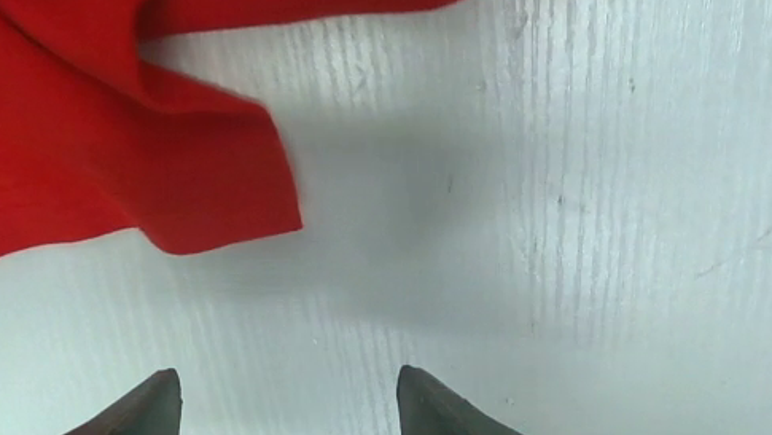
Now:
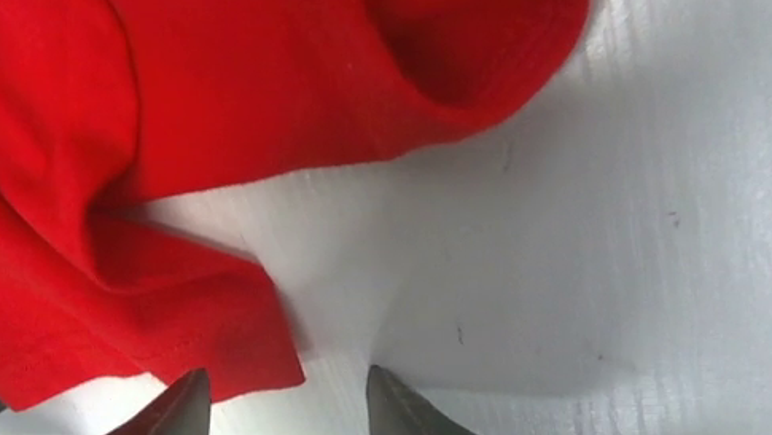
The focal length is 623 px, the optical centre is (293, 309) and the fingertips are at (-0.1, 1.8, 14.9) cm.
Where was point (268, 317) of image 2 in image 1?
[272, 160]
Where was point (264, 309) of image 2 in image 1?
[270, 151]
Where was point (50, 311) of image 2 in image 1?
out of view
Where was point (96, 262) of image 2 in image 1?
[143, 89]
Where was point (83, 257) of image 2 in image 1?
[131, 82]
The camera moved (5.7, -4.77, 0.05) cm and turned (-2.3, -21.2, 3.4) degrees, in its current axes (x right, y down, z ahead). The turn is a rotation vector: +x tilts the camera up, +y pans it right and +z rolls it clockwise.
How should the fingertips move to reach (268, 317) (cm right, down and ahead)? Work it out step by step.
Match in image 1: (272, 160)
Lens distortion: small
With the camera's turn undone = (272, 160) rotated by (2.3, 21.2, -3.4) degrees = (501, 118)
Shift in x = 501 − 268 = 233 px
Pixels from centre = 501 − 293 = 208 px
Depth = (focal length × move right − pixels from centre × move ahead) ÷ shift = (623 × 5.7 − 208 × 0.05) ÷ 233 = (3551.1 − 10.4) ÷ 233 = 3540.7 ÷ 233 = 15.2 cm
Right of the camera = (x − centre x) × depth ÷ focal length = (268 − 293) × 15.2 ÷ 623 = -0.6 cm
Down from the camera = (y − centre y) × depth ÷ focal length = (317 − 309) × 15.2 ÷ 623 = 0.2 cm
From the fingertips = (right, down, depth) − fingertips = (-0.6, 0.2, 15.2) − (-0.1, 1.8, 14.9) = (-0.5, -1.6, 0.3) cm
If I closed now, would that point be between the fingertips? maybe
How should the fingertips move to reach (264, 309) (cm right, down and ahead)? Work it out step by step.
Match in image 1: (270, 151)
Lens distortion: small
With the camera's turn undone = (270, 151) rotated by (2.3, 21.2, -3.4) degrees = (498, 109)
Shift in x = 498 − 264 = 234 px
Pixels from centre = 498 − 293 = 205 px
Depth = (focal length × move right − pixels from centre × move ahead) ÷ shift = (623 × 5.7 − 205 × 0.05) ÷ 234 = (3551.1 − 10.25) ÷ 234 = 3540.85 ÷ 234 = 15.1 cm
Right of the camera = (x − centre x) × depth ÷ focal length = (264 − 293) × 15.1 ÷ 623 = -0.7 cm
Down from the camera = (y − centre y) × depth ÷ focal length = (309 − 309) × 15.1 ÷ 623 = 0.0 cm
From the fingertips = (right, down, depth) − fingertips = (-0.7, 0.0, 15.1) − (-0.1, 1.8, 14.9) = (-0.6, -1.8, 0.2) cm
If I closed now, would that point be between the fingertips? maybe
